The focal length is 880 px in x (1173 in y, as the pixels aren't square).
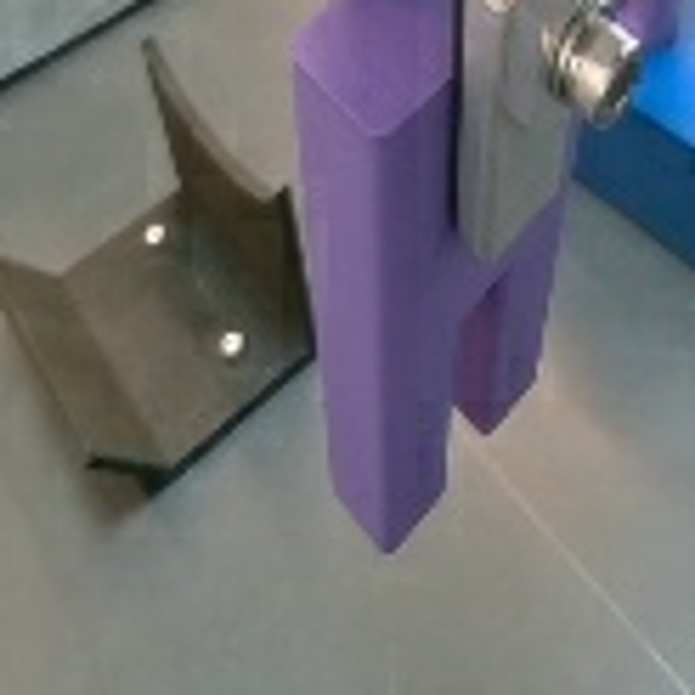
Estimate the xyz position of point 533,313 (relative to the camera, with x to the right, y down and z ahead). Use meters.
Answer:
(0.042, -0.006, 0.194)

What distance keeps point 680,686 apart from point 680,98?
0.623 ft

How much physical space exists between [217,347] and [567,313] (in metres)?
0.159

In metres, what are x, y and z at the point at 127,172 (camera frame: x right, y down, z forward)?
(-0.121, -0.073, 0.493)

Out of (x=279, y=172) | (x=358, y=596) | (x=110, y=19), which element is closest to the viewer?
(x=358, y=596)

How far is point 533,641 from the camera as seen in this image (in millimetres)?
317

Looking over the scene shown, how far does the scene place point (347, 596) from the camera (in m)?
0.338

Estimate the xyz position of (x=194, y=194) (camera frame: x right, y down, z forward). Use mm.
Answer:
(-75, -57, 439)

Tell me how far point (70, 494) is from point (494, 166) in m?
0.297

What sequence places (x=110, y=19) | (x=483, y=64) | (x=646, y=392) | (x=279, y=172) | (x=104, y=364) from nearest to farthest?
(x=483, y=64)
(x=646, y=392)
(x=104, y=364)
(x=279, y=172)
(x=110, y=19)

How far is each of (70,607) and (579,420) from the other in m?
0.211

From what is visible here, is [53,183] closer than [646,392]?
No

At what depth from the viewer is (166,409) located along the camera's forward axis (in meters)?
0.390

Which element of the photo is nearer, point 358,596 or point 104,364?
point 358,596

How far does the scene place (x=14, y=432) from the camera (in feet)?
1.335

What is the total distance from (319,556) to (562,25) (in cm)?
25.9

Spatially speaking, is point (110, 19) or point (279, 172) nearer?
point (279, 172)

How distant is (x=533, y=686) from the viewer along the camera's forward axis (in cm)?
30.8

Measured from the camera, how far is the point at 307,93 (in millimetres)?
130

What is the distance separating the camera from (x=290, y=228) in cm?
35.8

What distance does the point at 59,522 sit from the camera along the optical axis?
0.377 metres

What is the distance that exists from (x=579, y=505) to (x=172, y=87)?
23.3 cm

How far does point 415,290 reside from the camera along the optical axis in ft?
0.489
